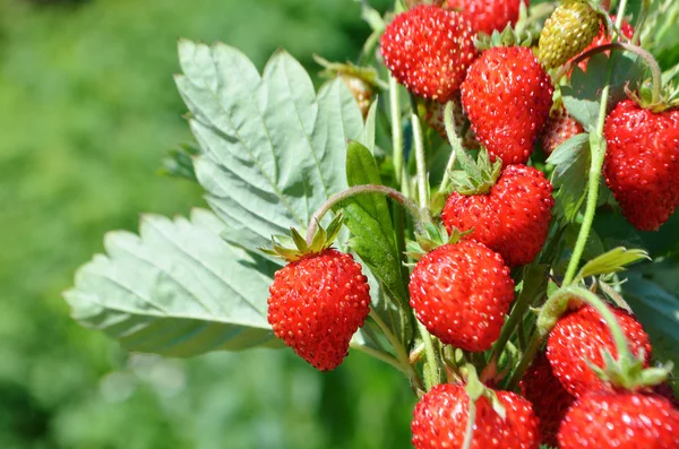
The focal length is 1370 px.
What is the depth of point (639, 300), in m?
0.22
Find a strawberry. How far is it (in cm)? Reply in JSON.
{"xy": [317, 296], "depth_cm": 19.3}
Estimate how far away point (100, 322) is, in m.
0.24
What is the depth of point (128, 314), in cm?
23.4
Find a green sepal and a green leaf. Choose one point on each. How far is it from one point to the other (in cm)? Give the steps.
Green sepal: pixel (301, 244), depth: about 19.7 cm
Green leaf: pixel (175, 290), depth: about 23.4 cm
Gap across the image: about 2.4 cm
Depth gap = 23.4 - 19.7 = 3.7 cm
Distance = sqrt(gap across the image^2 + depth gap^2) = sqrt(2.4^2 + 3.7^2) = 4.4 cm
